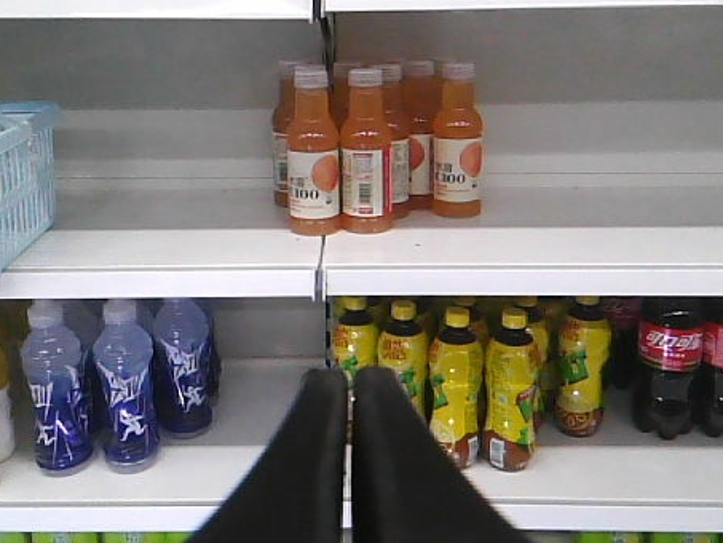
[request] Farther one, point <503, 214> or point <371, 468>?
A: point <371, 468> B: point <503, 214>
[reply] B
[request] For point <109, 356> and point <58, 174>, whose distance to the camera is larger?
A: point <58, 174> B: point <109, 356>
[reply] A
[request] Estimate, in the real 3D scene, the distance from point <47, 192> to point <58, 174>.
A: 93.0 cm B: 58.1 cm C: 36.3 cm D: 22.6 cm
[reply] D
